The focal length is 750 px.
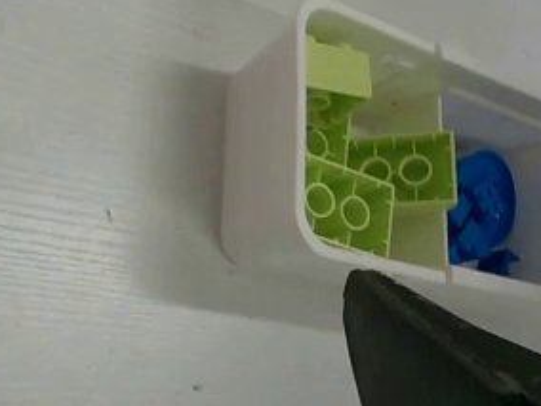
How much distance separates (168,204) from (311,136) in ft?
0.224

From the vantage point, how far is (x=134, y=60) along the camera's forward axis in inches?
11.66

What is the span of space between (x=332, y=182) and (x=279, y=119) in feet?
0.121

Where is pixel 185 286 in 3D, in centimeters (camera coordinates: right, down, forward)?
(-3.3, 3.3, 28.8)

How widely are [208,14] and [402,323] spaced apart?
0.230m

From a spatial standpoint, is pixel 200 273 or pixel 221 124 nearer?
pixel 200 273

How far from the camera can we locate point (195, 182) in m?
0.302

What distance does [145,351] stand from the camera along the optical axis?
27.1 cm

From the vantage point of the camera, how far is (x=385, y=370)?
13.2cm

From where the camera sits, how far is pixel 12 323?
0.242m

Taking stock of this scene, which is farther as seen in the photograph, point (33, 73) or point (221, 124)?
point (221, 124)

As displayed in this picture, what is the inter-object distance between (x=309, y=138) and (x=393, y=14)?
0.405 feet

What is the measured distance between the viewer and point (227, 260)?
0.994ft

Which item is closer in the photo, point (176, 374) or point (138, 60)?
point (176, 374)

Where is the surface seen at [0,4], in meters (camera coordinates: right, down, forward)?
(-0.100, -0.073, 0.264)

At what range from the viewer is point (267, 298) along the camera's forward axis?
31.2 centimetres

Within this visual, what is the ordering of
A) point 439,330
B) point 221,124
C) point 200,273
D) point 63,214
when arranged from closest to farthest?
1. point 439,330
2. point 63,214
3. point 200,273
4. point 221,124

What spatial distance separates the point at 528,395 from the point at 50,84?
0.223m

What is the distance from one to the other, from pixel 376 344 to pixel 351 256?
0.124 meters

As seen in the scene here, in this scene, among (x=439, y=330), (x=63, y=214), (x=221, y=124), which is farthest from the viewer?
(x=221, y=124)

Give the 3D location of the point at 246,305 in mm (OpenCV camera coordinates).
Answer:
(-10, 42, 304)

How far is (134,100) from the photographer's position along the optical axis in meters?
0.292

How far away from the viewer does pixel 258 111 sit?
28.9 cm
